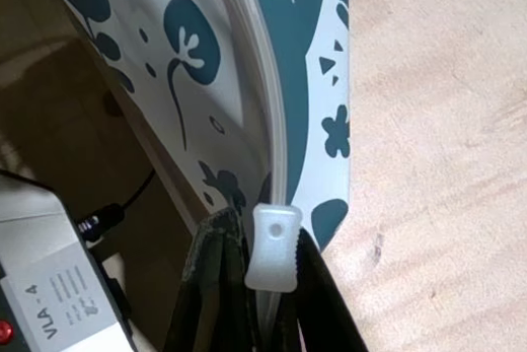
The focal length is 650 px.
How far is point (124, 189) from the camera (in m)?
1.008
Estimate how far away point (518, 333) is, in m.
0.212
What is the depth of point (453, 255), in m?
0.216
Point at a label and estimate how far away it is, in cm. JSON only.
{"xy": [54, 289], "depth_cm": 72.0}
